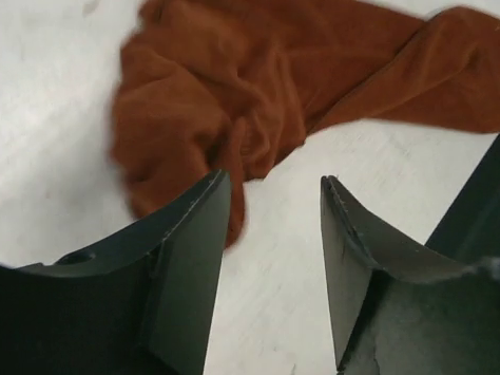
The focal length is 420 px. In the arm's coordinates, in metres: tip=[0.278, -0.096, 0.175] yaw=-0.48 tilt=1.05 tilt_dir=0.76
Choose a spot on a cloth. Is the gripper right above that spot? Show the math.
Cloth: at (238, 67)
Where the gripper would land: (182, 176)
Error right in the image ≈ 0.041 m
Error up in the image ≈ 0.078 m
Image right, in the arm's axes = (cos(yaw), sin(yaw)) = (cos(-0.48), sin(-0.48)) = (0.887, -0.462)
Image up, in the arm's axes = (-sin(yaw), cos(yaw)) = (0.462, 0.887)
Move = error right × image right + error up × image up = 0.041 × (0.887, -0.462) + 0.078 × (0.462, 0.887) = (0.072, 0.050) m
Goal = tip + move = (0.278, -0.096) + (0.072, 0.050) = (0.350, -0.046) m
Distance to move = √(0.072² + 0.050²) = 0.088 m
Lined up (within 0.02 m)? 0.088 ≥ 0.02, so no
